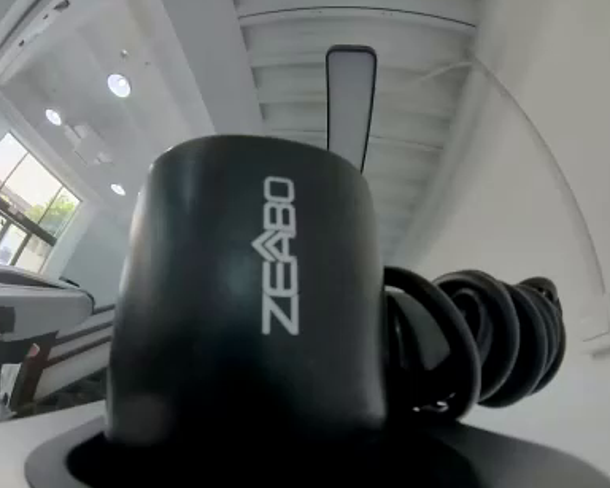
**Question:** Please estimate how far the hair dryer located at (x=243, y=312) lies from the spot at pixel (x=183, y=224). Give it in centimetres.
**Answer:** Around 4.2 cm, point to point.

**Question:** Please estimate how far the spot at pixel (x=342, y=350) lies from the spot at pixel (x=420, y=145). Give it in centimetres.
**Answer:** Around 174.1 cm, point to point.

**Question:** Please estimate how far the spot at pixel (x=96, y=285) lies from the spot at pixel (x=107, y=323). Give it in centimetres.
**Answer:** Around 47.3 cm, point to point.

**Question:** Please estimate how far the spot at pixel (x=223, y=177) lies from the spot at pixel (x=302, y=205). Give it in centimetres.
**Answer:** Around 3.4 cm, point to point.

**Question:** Seen from the camera, which is farther off, the hair dryer located at (x=243, y=312) or the spot at pixel (x=96, y=285)?
**Answer:** The spot at pixel (x=96, y=285) is further.

